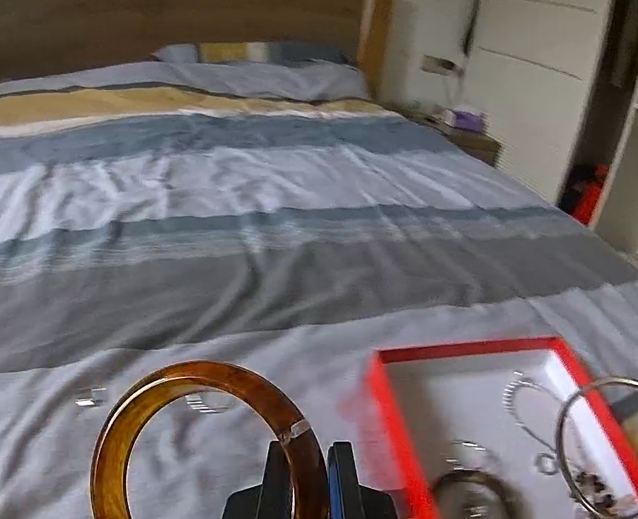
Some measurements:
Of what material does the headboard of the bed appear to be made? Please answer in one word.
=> Wood
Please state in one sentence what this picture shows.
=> The picture shows a gripper holding a brown ring-shaped item above a bed, with a red-edged box of jewellery-like items nearby.
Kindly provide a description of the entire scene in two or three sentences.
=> A bed with striped covers in grey, white, blue and yellow fills most of a bedroom. In the foreground, a dark gripper holds a glossy brown ring, and a red-rimmed box with a pale interior contains several shiny items. A small bedside unit and white panelled furniture or doors stand in the background.
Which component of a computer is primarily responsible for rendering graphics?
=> The graphics processing unit (GPU)
Tell which is farther away: the striped bedspread at <159, 229> or the point at <243, 51>.
=> the point at <243, 51>
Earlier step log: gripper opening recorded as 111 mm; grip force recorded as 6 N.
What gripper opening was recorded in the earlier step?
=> The recorded gripper opening was 111 mm.
